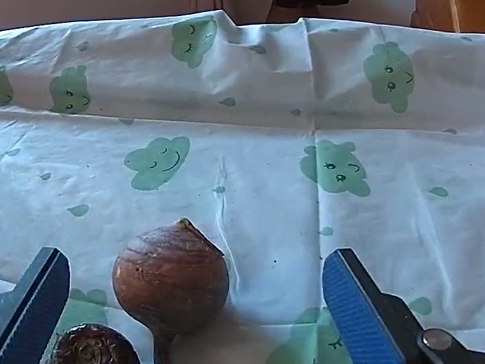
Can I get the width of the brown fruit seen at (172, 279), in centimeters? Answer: Something like 4.6 cm.
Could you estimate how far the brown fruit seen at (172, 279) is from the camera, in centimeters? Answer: The camera is 15.3 cm from the brown fruit seen at (172, 279).
